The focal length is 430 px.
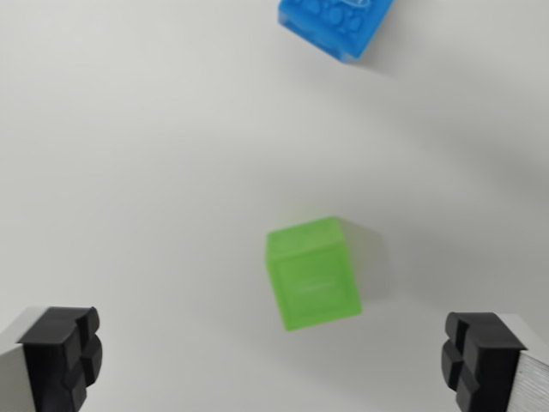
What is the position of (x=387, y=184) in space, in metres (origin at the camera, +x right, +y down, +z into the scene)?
(0.077, -0.017, 0.318)

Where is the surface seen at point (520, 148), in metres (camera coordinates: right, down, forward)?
(0.169, -0.042, 0.311)

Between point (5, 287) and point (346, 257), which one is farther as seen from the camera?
point (5, 287)

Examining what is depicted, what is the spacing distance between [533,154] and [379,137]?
0.110 m

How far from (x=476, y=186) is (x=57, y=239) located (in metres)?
0.314

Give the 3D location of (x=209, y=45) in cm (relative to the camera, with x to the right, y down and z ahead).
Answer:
(-4.9, -11.0, 29.5)

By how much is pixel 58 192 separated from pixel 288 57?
0.193m

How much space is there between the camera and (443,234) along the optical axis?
0.327 metres

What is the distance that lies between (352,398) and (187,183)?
0.223 metres

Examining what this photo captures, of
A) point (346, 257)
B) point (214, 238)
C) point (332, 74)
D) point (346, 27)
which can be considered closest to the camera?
point (346, 27)

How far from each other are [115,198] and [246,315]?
135 millimetres

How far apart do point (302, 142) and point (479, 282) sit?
0.574 feet

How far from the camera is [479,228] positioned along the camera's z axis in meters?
0.325

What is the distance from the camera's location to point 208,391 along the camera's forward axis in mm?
364

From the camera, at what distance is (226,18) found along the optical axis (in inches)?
11.46

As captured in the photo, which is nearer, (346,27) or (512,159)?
(346,27)

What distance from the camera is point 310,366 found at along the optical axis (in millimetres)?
356

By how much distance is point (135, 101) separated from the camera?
30.5 centimetres

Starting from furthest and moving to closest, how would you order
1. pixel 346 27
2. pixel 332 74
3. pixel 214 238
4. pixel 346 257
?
pixel 214 238
pixel 332 74
pixel 346 257
pixel 346 27

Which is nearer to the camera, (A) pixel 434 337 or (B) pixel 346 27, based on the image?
(B) pixel 346 27

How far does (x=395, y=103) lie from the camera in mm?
304

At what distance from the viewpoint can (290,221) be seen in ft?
1.068

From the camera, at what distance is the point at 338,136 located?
1.016 ft
